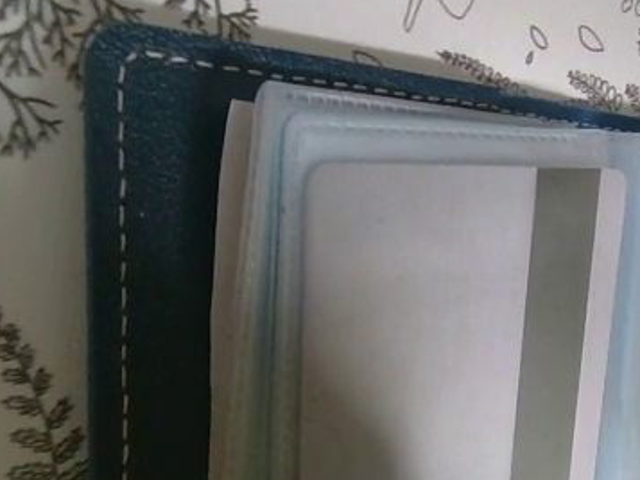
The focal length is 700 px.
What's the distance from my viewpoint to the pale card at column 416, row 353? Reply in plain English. Looking through the camera, the pale card at column 416, row 353 is about 0.095 meters away.
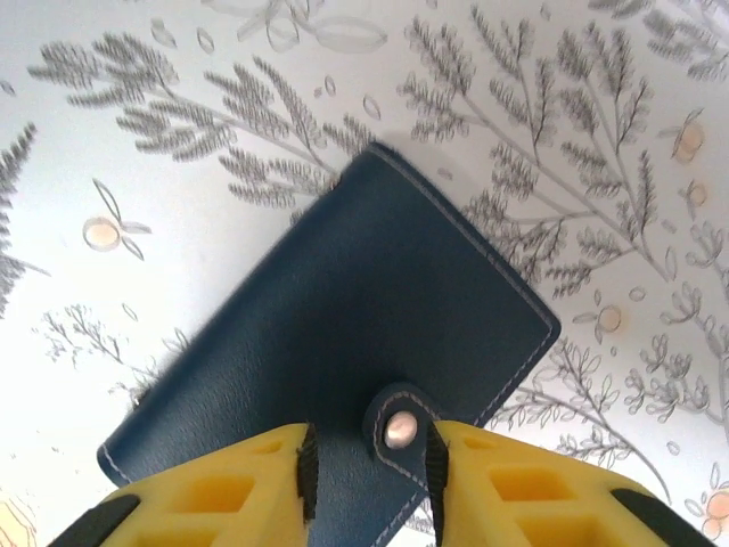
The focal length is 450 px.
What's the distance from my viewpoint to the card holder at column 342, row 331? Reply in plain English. Looking through the camera, the card holder at column 342, row 331 is about 0.117 meters away.
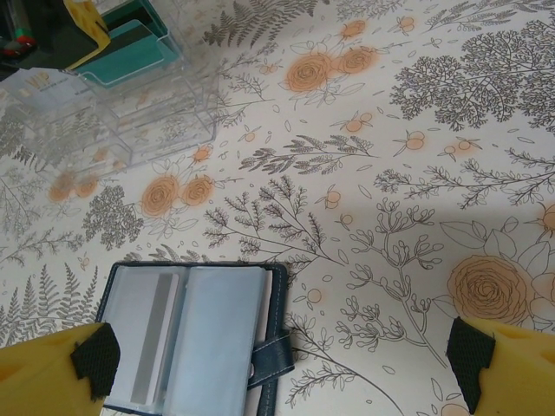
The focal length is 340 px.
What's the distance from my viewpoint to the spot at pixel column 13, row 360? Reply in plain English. Looking through the camera, the spot at pixel column 13, row 360 is about 0.070 meters away.
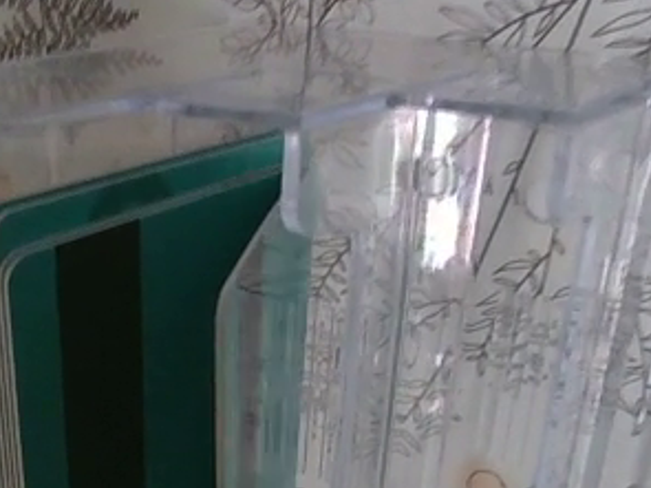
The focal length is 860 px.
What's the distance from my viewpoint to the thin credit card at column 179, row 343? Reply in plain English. Looking through the camera, the thin credit card at column 179, row 343 is about 0.100 meters away.
